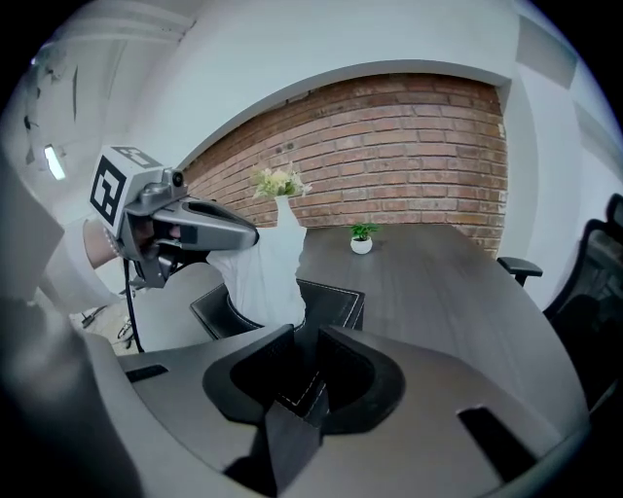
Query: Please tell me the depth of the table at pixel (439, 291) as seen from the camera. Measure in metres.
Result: 0.233 m
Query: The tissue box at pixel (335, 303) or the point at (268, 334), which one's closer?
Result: the point at (268, 334)
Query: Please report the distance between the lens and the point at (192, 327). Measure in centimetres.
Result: 25.8 cm
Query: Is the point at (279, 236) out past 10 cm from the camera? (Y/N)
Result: Y
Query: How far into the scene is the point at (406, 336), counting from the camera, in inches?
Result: 7.1 in
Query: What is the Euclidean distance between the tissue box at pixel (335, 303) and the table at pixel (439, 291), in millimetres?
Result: 249 mm
